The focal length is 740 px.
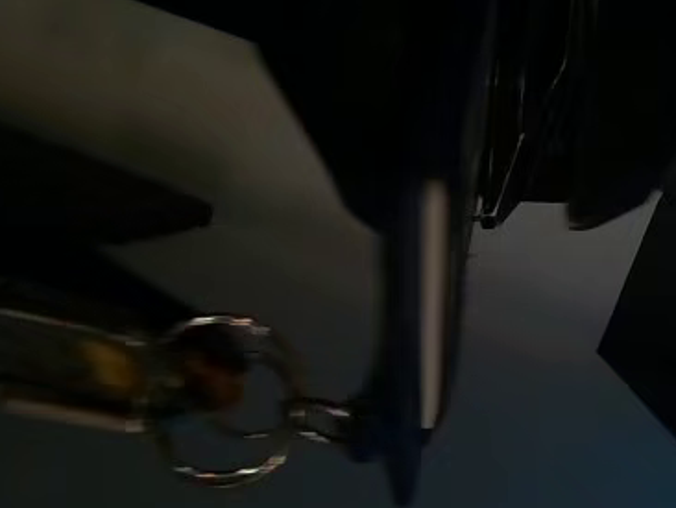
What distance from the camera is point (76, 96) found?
941 millimetres

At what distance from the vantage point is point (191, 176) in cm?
91.9

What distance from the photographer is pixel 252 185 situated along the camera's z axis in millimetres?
908

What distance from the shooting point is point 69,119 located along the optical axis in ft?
3.090

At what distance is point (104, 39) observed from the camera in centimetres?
93.7

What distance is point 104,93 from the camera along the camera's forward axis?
0.936 meters

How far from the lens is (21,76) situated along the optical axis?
952 millimetres

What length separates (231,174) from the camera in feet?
2.991
